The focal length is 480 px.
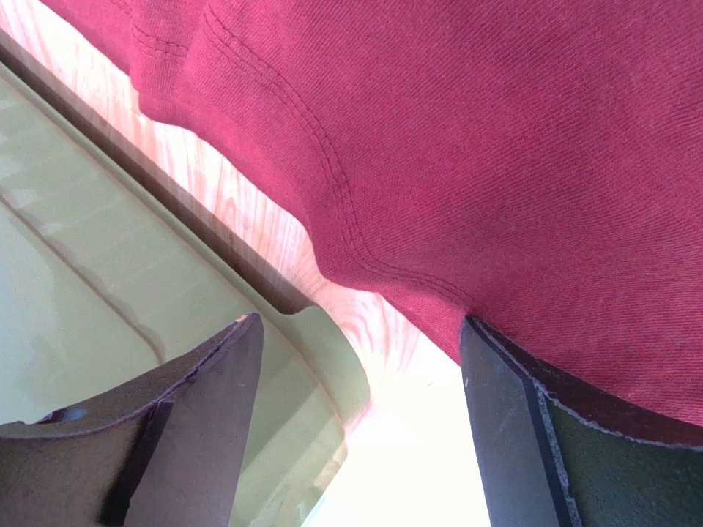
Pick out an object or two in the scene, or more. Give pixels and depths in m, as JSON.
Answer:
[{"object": "bin wall", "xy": [22, 275], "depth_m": 0.167}]

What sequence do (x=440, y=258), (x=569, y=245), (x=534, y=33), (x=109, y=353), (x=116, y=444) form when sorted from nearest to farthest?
(x=116, y=444) < (x=534, y=33) < (x=569, y=245) < (x=440, y=258) < (x=109, y=353)

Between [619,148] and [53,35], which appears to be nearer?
[619,148]

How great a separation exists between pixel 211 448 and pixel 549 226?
90 mm

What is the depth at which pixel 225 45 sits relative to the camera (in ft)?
0.442

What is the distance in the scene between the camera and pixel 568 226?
0.353 feet

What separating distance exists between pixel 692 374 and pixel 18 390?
18.6 cm

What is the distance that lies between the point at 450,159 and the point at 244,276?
147mm

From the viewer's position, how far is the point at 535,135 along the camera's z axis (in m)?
0.100

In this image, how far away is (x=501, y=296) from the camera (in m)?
0.128

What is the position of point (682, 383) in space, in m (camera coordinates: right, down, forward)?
(0.079, 0.029, 0.109)

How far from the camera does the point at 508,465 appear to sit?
9.7 cm

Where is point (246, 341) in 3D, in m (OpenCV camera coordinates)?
(-0.027, 0.020, 0.125)

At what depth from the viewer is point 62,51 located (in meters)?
0.219

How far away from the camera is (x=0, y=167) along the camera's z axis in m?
0.190

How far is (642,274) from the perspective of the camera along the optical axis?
0.340 feet

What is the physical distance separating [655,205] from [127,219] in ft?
0.597

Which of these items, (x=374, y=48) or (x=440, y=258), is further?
(x=440, y=258)
